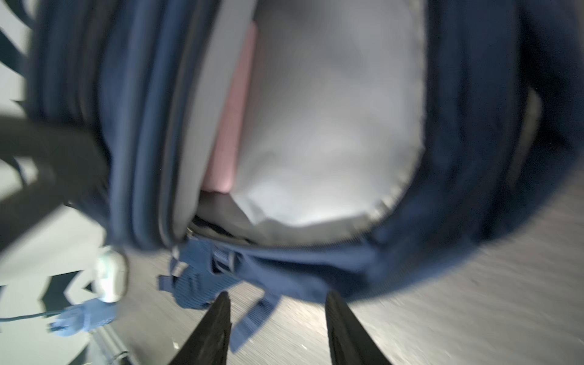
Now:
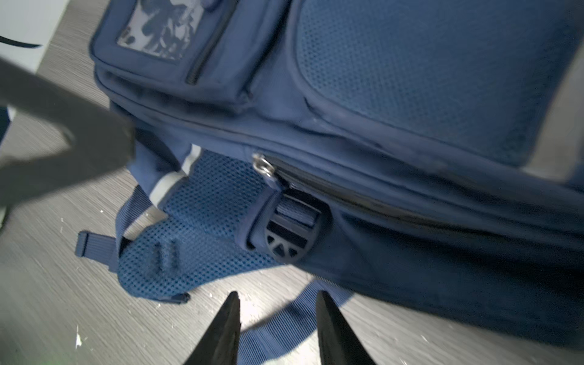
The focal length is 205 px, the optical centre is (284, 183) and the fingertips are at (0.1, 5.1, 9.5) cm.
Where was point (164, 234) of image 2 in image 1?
[191, 272]
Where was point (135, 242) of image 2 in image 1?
[179, 278]
